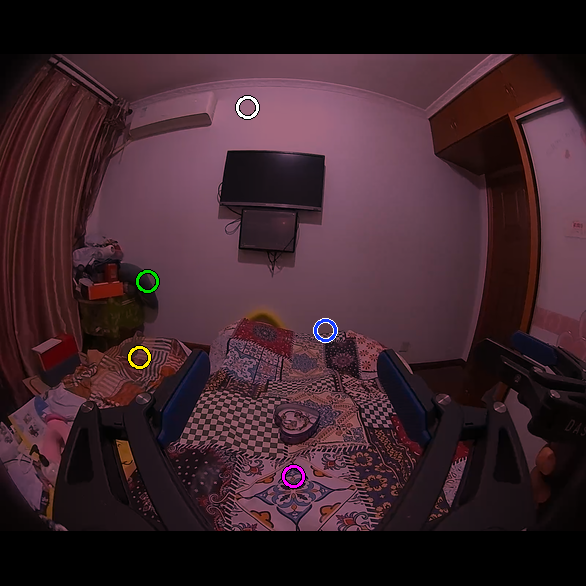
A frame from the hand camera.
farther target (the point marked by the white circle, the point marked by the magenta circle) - the point marked by the white circle
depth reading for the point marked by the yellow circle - 0.9m
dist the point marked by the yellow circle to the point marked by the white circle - 2.0m
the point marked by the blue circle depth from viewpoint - 1.7m
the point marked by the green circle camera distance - 1.5m
